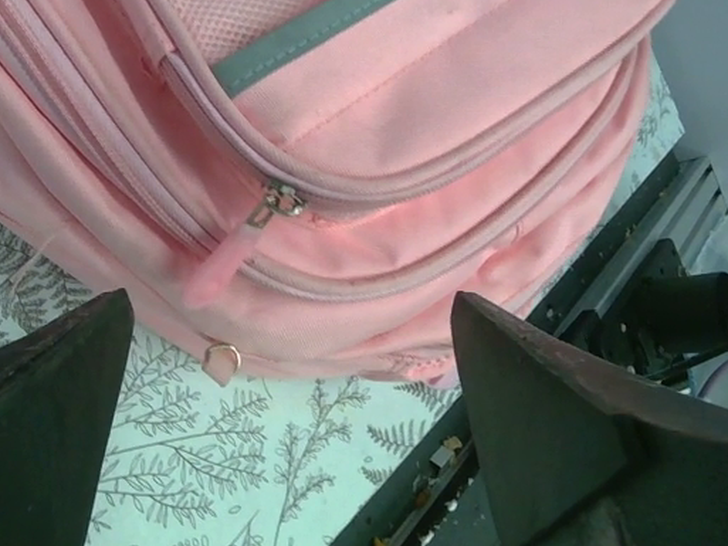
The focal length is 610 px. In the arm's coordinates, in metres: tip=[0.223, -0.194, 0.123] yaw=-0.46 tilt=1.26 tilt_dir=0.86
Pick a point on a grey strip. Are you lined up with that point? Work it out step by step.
Grey strip: pixel (307, 31)
Going straight down, the gripper lands at: (109, 348)
Offset right in the picture ≈ -0.002 m
Offset up in the picture ≈ 0.072 m
Picture right, in the arm's axes = (cos(yaw), sin(yaw)) = (cos(-0.46), sin(-0.46)) = (0.896, -0.444)
Picture up, in the arm's axes = (-sin(yaw), cos(yaw)) = (0.444, 0.896)
Move = offset right × picture right + offset up × picture up = -0.002 × (0.896, -0.444) + 0.072 × (0.444, 0.896) = (0.030, 0.065) m
New position = tip + move = (0.223, -0.194) + (0.030, 0.065) = (0.253, -0.129) m
Length of the move = √(0.030² + 0.065²) = 0.072 m
Lined up (within 0.02 m)? 0.072 ≥ 0.02, so no
